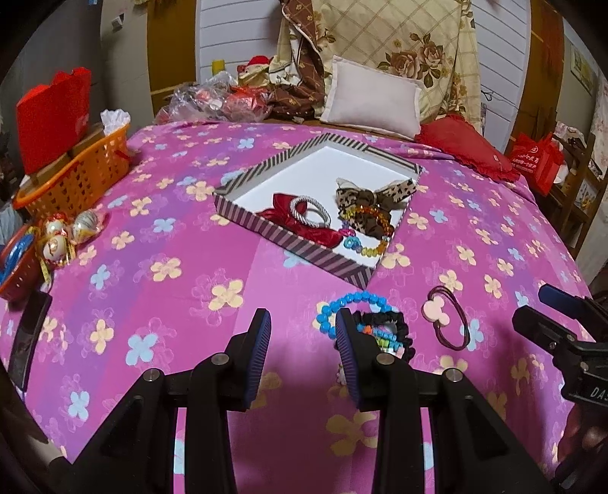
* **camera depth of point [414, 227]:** 12.6 in
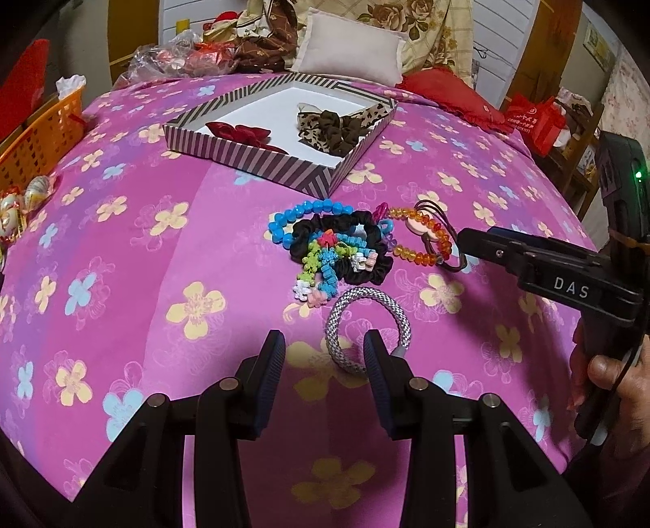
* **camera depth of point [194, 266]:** 6.4 in
